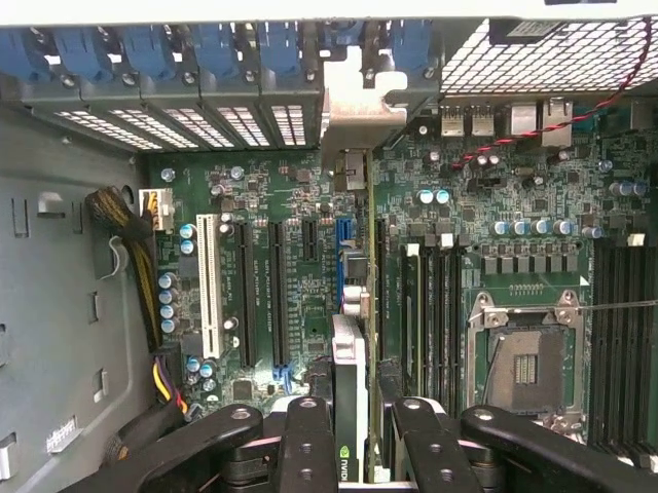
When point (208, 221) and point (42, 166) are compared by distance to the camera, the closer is point (42, 166).
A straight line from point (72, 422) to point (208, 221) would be 11.7 centimeters long.
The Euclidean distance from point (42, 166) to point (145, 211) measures 5.4 centimeters.
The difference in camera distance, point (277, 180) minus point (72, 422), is 7.4 centimeters.
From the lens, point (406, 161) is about 24.7 centimeters away.
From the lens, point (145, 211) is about 20.6 centimeters away.
